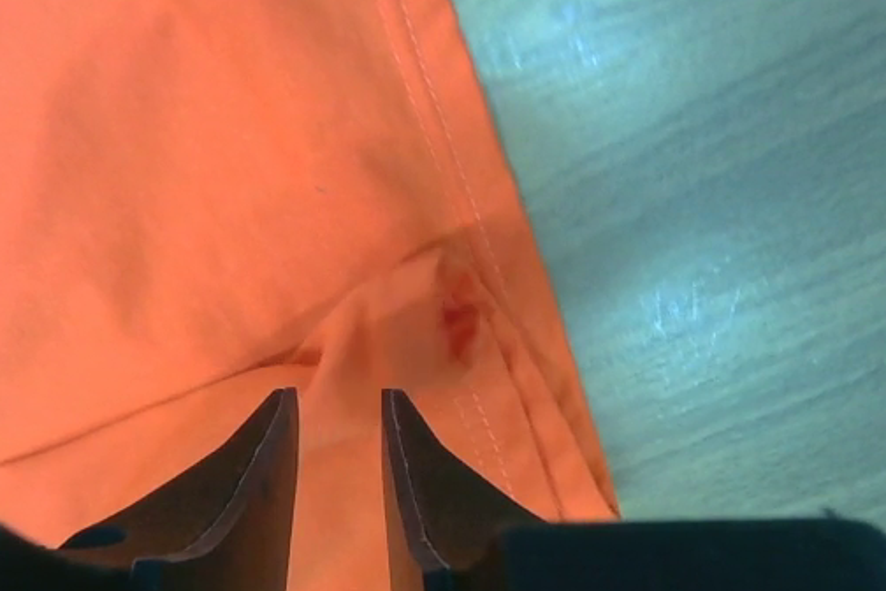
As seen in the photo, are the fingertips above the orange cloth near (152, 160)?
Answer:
No
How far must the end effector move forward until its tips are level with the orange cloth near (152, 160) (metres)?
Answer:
0.089 m
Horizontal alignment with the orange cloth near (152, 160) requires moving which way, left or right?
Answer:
Left
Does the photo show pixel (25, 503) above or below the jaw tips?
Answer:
Below
